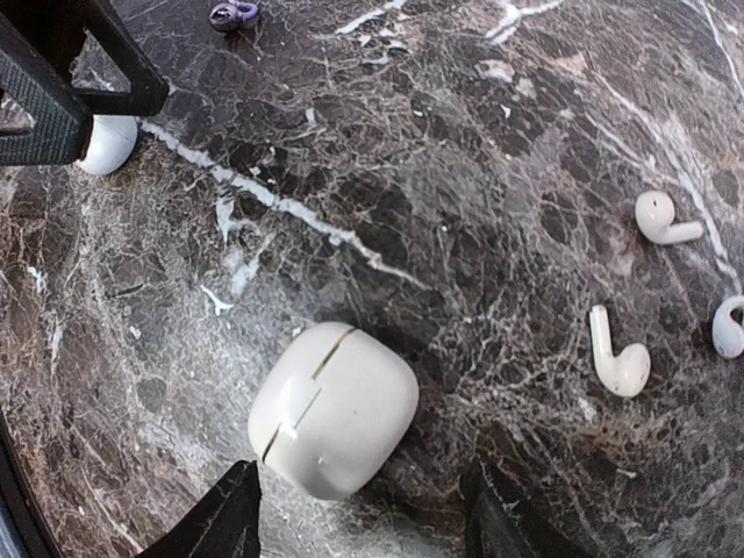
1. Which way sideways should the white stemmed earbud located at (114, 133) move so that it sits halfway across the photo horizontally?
right
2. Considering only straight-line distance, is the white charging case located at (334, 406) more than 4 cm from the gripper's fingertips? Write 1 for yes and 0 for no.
0
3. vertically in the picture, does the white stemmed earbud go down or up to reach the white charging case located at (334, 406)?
down
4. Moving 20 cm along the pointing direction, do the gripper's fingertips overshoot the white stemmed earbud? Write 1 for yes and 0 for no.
1
